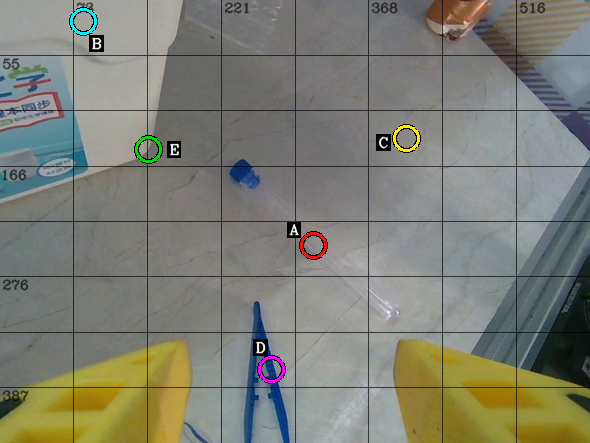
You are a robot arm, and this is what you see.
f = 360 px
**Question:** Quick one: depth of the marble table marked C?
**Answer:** 35 centimetres or so.

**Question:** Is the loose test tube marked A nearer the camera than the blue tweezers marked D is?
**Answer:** nope

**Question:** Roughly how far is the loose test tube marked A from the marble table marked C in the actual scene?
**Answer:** That's roughly 16 centimetres.

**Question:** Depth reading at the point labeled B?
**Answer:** Looks like 13 centimetres.

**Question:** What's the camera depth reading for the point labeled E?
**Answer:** About 26 centimetres from the camera.

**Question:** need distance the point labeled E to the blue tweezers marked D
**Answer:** Around 17 centimetres.

